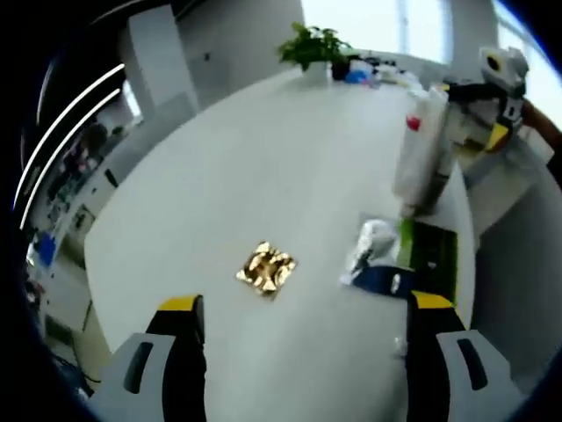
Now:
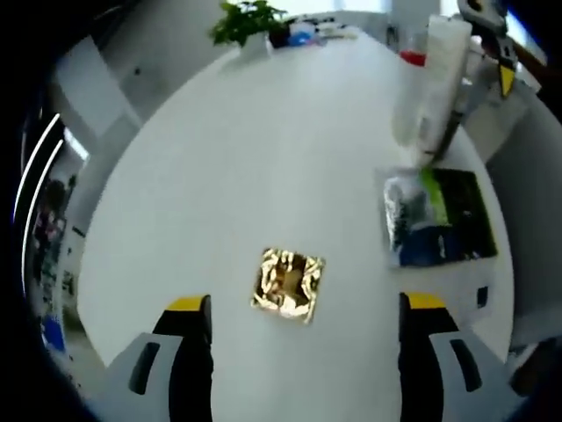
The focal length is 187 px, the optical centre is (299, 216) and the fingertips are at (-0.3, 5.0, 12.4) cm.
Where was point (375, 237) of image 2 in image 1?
[341, 260]
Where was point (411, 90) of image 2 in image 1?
[406, 151]
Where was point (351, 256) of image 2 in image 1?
[318, 266]
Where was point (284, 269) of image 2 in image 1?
[268, 259]
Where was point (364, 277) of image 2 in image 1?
[322, 284]
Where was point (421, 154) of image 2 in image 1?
[404, 206]
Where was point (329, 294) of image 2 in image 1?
[293, 285]
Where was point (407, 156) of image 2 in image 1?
[396, 205]
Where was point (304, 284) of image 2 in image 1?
[277, 274]
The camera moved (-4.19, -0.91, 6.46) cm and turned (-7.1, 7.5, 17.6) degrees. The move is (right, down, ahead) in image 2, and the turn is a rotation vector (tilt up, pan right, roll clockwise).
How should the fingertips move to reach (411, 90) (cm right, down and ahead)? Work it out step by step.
Same point in image 1: (406, 151)
Lens distortion: too large to triangulate
Depth by eye ≈ 13.8 cm
Right of the camera ≈ 11.9 cm
Down from the camera ≈ -13.3 cm
Offset = (right, down, depth) - fingertips = (11.9, -13.3, 13.8) - (-0.3, 5.0, 12.4) = (12.2, -18.3, 1.4) cm
Between the fingers? no
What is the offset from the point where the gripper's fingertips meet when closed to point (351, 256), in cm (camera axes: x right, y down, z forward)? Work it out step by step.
Same point in image 1: (318, 266)
Lens distortion: small
Corrected for the turn = (318, 266) rotated by (7.1, -7.5, -17.6) degrees = (304, 238)
Parallax in x = 304 - 351 = -47 px
Pixels from centre = 304 - 299 = 5 px
Depth = (focal length * move right - pixels from centre * move ahead) / parallax = (187 * (-4.19) - 5 * 6.46) / (-47) = (-783.53 - 32.3) / (-47) = -815.83 / (-47) = 17.4 cm
Right of the camera ≈ 5.1 cm
Down from the camera ≈ 3.9 cm
Offset = (right, down, depth) - fingertips = (5.1, 3.9, 17.4) - (-0.3, 5.0, 12.4) = (5.4, -1.1, 5.0) cm
Between the fingers? no
